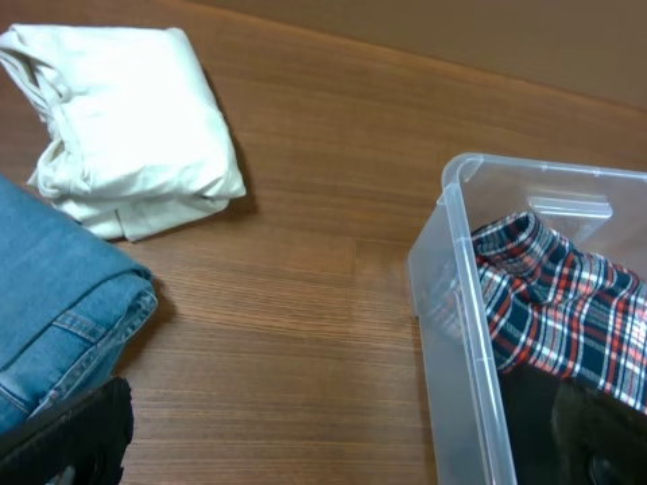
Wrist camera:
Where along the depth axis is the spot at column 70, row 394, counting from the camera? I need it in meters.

0.306 m

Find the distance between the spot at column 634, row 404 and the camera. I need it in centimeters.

34.1 cm

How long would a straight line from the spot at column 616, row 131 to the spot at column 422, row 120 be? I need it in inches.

11.4 in

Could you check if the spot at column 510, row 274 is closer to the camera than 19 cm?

no

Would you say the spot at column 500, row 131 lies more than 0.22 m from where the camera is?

yes

